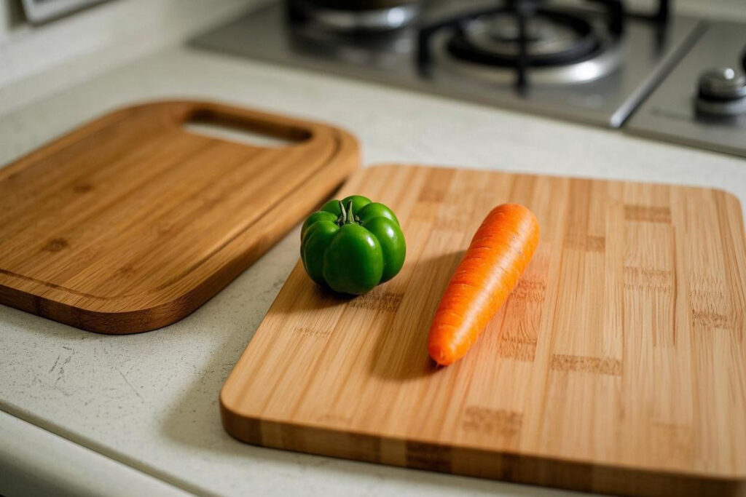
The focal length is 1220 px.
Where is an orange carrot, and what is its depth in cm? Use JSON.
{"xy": [483, 281], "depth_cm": 77.5}
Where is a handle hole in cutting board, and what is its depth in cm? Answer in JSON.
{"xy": [244, 130], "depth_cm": 103.7}
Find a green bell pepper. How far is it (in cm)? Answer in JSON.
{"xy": [352, 245], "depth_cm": 78.1}
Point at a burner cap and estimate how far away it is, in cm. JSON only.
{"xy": [540, 38], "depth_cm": 109.7}
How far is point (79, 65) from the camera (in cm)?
112.1
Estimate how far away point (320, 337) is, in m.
0.767
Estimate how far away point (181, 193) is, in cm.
91.2
